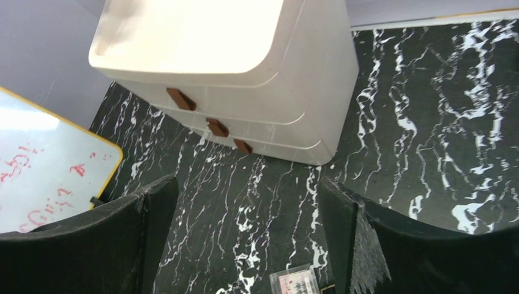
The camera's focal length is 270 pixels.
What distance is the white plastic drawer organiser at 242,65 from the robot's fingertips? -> about 10.8 centimeters
